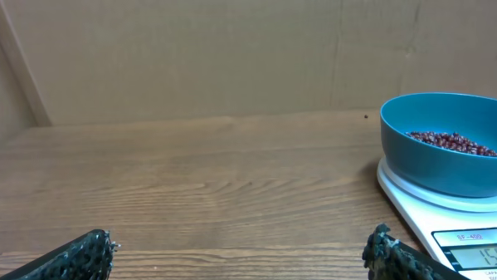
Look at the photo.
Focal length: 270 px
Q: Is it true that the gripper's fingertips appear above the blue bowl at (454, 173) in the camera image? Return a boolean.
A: False.
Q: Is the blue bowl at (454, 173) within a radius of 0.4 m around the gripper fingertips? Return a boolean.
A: true
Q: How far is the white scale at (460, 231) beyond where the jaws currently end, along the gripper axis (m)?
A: About 0.132 m.
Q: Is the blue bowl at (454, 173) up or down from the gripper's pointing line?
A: In the tool frame, the vertical direction toward the blue bowl at (454, 173) is down.
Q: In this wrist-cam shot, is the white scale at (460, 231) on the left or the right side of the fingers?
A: I'm going with right.
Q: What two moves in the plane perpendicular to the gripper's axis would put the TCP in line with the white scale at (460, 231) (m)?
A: The gripper should go 0.216 m to the right and 0.116 m down.
